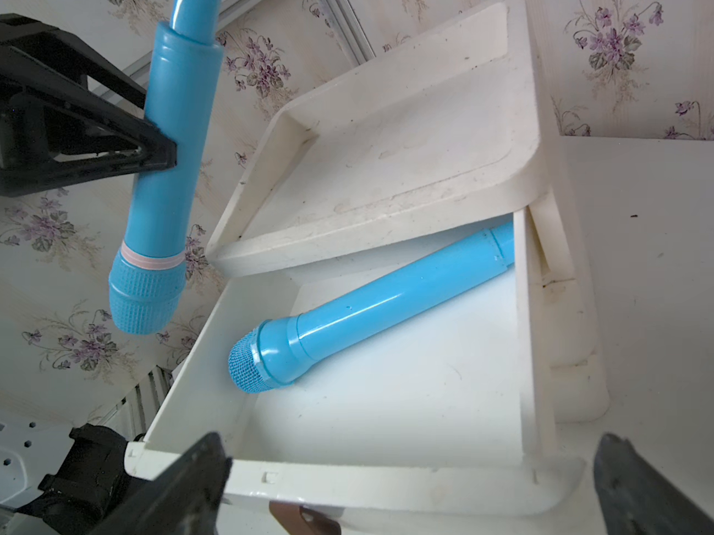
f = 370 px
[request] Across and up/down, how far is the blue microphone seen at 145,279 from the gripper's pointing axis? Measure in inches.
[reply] left by 6.6 in, down by 1.5 in
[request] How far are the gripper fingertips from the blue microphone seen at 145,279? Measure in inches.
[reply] 8.8 in
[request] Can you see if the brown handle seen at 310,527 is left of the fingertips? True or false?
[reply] true
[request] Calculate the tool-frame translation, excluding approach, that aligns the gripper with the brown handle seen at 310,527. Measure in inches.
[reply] left by 1.8 in, down by 4.0 in
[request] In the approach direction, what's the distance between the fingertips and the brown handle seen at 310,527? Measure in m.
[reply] 0.038 m
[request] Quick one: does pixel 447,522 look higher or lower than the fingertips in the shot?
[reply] lower
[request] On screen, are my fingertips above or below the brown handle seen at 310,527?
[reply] above
